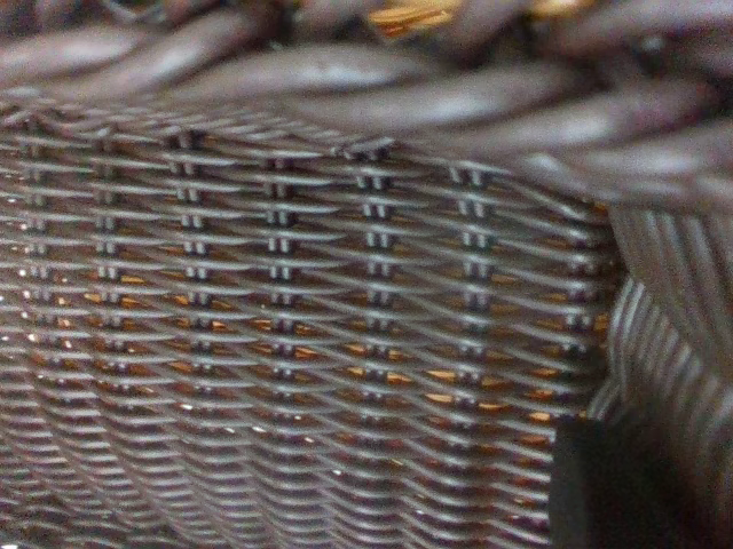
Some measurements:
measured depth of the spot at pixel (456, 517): 176 millimeters
